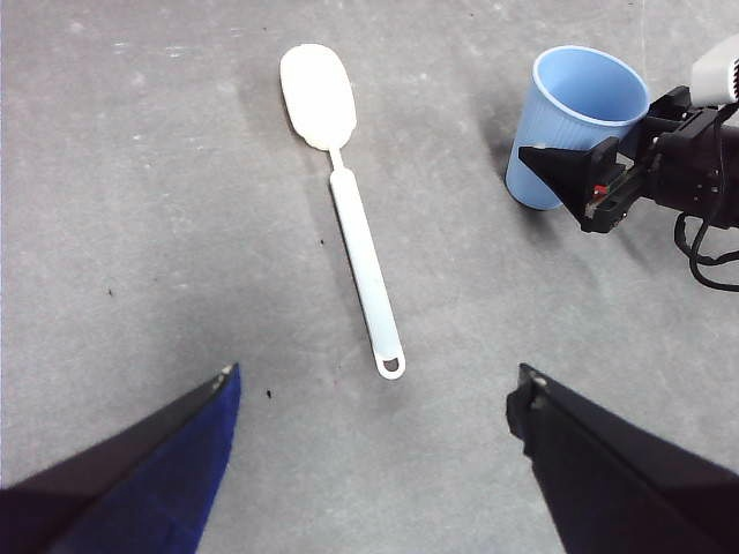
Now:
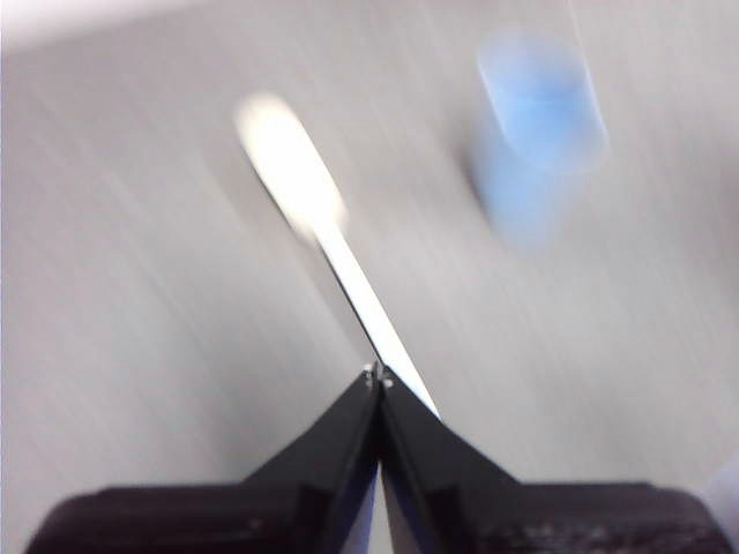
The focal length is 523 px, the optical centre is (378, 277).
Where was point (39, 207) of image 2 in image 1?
[37, 57]
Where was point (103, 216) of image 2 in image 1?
[103, 83]
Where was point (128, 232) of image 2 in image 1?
[127, 107]
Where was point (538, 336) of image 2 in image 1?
[527, 320]
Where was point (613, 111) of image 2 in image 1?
hidden
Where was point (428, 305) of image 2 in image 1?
[425, 262]
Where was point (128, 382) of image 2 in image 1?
[95, 265]
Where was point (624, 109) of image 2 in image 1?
hidden
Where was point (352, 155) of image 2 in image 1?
[382, 87]
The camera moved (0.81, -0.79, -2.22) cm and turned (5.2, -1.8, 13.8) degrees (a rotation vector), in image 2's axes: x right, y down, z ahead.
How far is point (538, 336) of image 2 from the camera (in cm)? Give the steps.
Same point in image 1: (527, 320)
Lens distortion: small
With the camera's turn undone = (527, 320) rotated by (-5.2, 1.8, -13.8) degrees = (558, 329)
Shift in x = 558 − 538 = 20 px
Pixels from centre = 558 − 378 = 180 px
Depth = (focal length × move right − pixels from centre × move ahead) ÷ shift = (523 × 0.81 − 180 × (-2.22)) ÷ 20 = (423.63 − (-399.6)) ÷ 20 = 823.23 ÷ 20 = 41.2 cm
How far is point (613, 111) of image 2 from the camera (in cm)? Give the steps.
Same point in image 1: hidden, so can't triangulate
Depth ≈ 58.1 cm
